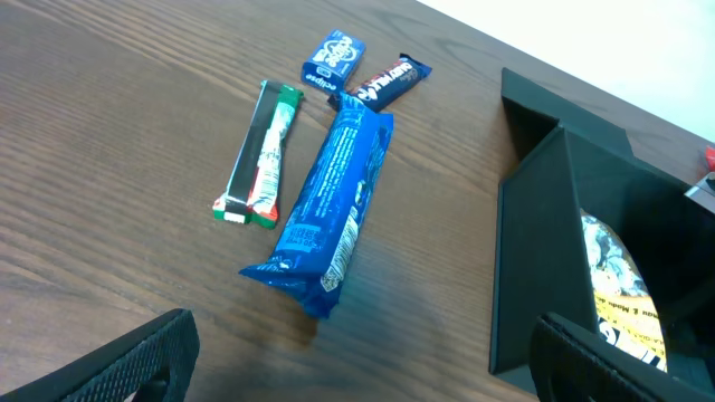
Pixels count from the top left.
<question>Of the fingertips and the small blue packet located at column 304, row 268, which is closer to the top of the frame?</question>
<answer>The small blue packet located at column 304, row 268.</answer>
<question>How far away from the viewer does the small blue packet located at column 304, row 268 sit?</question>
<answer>18.6 centimeters.</answer>
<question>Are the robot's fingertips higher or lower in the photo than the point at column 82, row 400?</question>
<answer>Higher.</answer>
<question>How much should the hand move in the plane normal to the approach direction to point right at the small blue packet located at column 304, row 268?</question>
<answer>2.8 centimeters left; 4.0 centimeters down.</answer>
